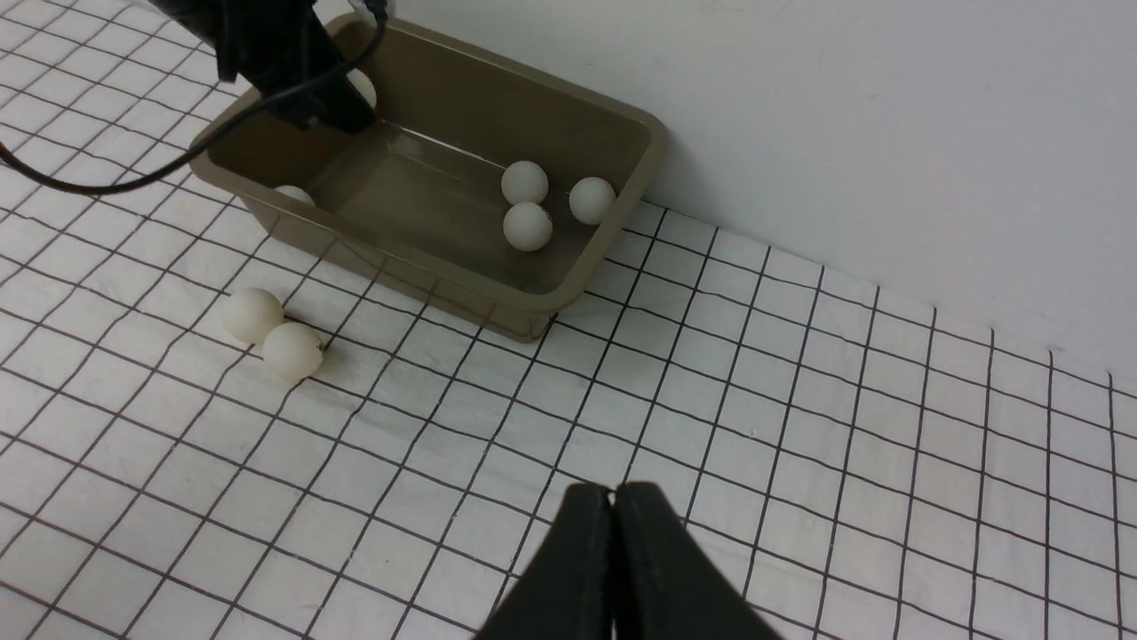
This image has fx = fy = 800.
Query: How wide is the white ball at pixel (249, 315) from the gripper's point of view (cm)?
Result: I'd say 4.1 cm.
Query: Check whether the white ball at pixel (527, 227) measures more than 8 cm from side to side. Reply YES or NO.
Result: NO
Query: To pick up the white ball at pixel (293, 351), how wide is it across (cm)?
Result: About 4.2 cm.
